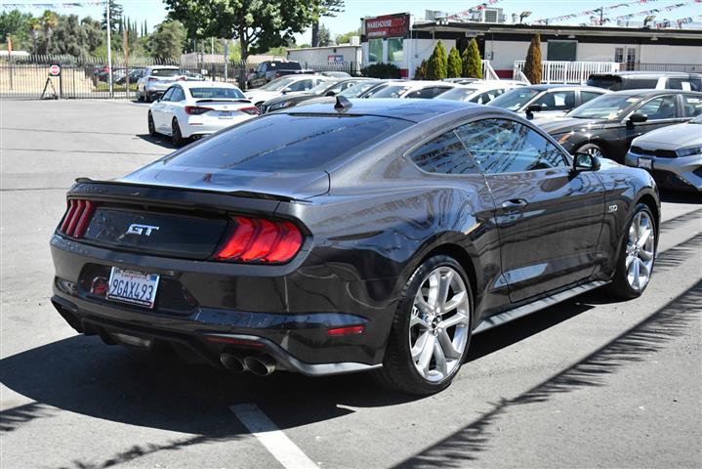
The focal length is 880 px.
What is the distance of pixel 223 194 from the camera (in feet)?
13.9

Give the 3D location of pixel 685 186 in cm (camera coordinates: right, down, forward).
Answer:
(482, -70, 1266)

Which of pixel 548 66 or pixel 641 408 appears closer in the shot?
pixel 641 408

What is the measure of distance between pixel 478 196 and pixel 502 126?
888mm

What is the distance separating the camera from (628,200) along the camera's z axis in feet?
22.0

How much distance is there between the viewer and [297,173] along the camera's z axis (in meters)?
4.66

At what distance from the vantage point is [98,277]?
180 inches

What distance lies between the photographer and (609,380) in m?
5.06

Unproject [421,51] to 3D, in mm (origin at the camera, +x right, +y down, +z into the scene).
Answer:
(3778, -9838, 47281)

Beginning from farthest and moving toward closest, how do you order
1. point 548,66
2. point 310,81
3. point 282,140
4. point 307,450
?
point 548,66, point 310,81, point 282,140, point 307,450

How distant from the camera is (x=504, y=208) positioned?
17.4ft

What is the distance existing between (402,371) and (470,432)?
0.48 metres

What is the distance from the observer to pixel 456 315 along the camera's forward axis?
4.93 metres

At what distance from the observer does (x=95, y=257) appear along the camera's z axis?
4.57 m

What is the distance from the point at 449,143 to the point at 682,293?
303cm

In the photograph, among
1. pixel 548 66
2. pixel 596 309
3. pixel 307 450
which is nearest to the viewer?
pixel 307 450

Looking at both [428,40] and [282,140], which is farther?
[428,40]

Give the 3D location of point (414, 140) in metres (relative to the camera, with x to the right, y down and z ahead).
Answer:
(0.36, -0.54, 5.04)

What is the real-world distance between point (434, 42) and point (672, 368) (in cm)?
4378

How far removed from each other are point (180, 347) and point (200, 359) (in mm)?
115

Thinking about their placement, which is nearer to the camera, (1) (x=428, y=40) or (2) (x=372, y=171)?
(2) (x=372, y=171)

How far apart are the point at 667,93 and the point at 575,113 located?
1.78m

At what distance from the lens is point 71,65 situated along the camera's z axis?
58156 mm
